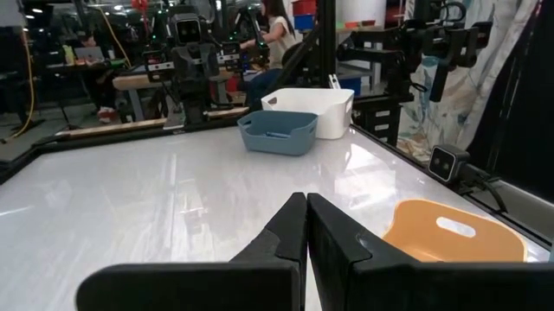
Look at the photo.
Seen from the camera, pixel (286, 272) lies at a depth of 4 cm.
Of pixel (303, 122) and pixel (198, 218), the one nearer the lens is pixel (198, 218).
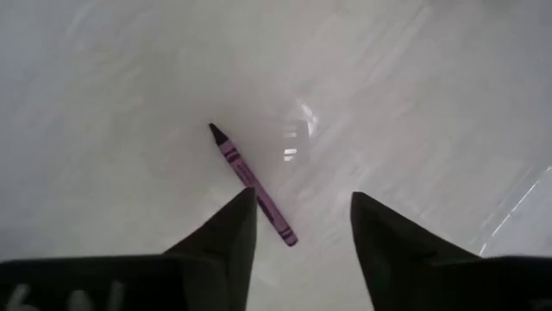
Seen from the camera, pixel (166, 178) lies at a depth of 15 cm.
